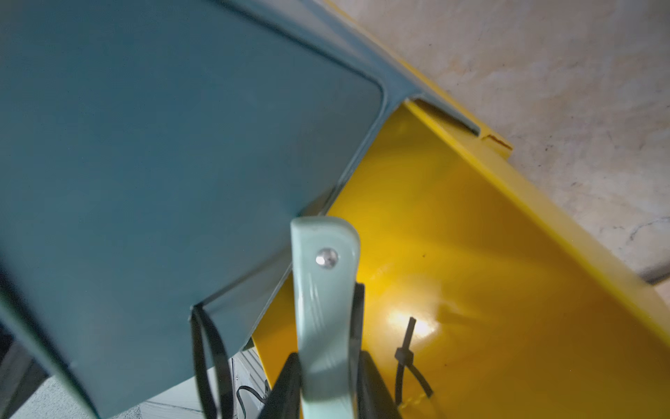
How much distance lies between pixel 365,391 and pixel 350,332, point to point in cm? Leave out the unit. 1.7
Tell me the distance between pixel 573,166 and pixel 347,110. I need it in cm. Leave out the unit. 16.7
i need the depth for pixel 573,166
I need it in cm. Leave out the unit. 14.3
